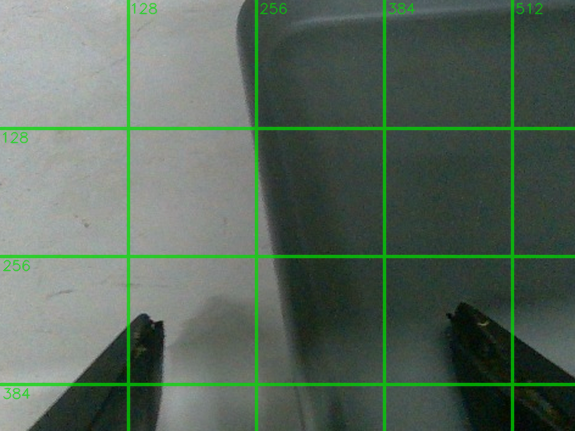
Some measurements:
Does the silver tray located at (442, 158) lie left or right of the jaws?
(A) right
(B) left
(A)
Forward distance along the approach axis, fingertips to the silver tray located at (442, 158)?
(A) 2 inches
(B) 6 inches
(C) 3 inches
(A)
